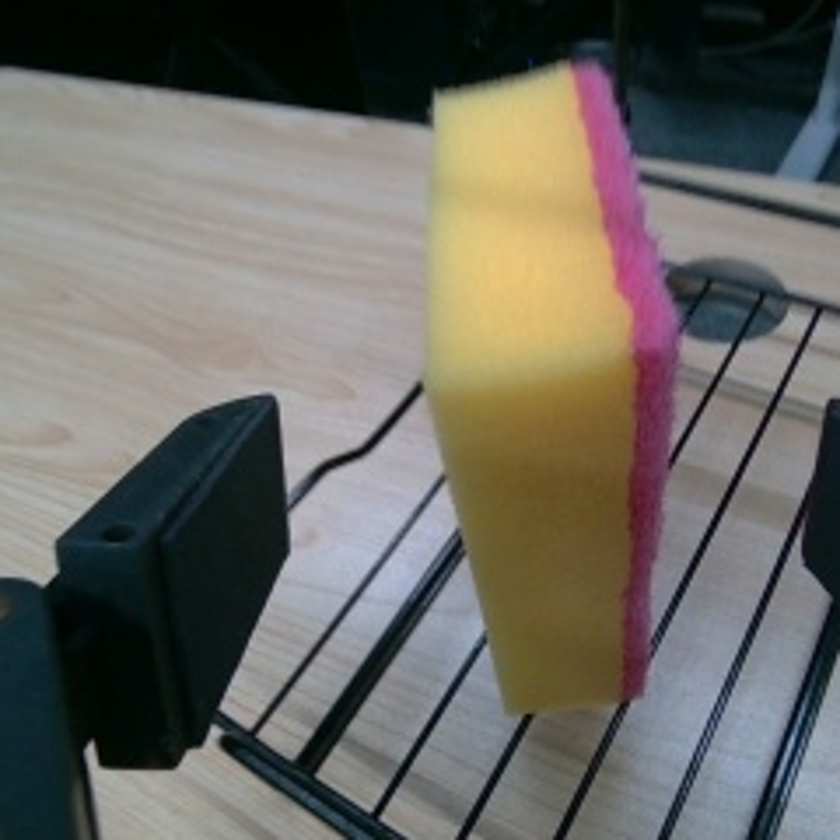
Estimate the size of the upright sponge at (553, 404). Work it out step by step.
Actual size: about 12.3 cm
Opposite edges: (553, 68), (553, 708)
Size in pixels = 708 - 68 = 640 px
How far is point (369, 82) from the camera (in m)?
1.559
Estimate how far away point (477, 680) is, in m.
0.209
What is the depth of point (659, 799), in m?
0.183
